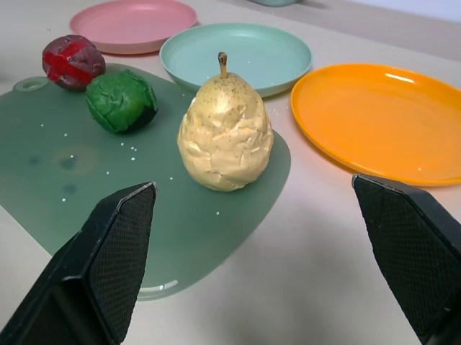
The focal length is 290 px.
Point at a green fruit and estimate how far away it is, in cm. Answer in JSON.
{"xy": [120, 98], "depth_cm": 24.3}
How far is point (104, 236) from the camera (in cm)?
6.4
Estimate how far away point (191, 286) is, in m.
0.175
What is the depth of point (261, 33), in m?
0.417
